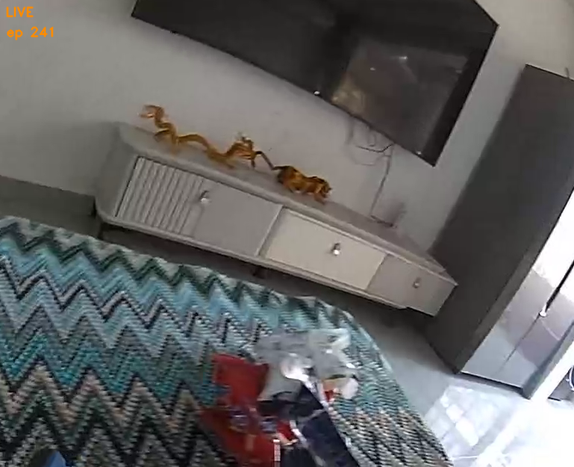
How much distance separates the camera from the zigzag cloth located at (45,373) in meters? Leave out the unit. 0.30
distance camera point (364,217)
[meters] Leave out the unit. 2.27
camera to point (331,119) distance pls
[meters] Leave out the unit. 2.01
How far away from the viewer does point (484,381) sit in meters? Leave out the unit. 2.46
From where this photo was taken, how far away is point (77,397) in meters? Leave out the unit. 0.30
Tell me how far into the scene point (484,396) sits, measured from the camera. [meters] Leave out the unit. 2.25
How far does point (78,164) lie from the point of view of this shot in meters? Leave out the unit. 1.64
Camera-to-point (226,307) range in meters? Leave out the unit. 0.55
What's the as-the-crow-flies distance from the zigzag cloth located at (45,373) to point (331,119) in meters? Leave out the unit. 1.86
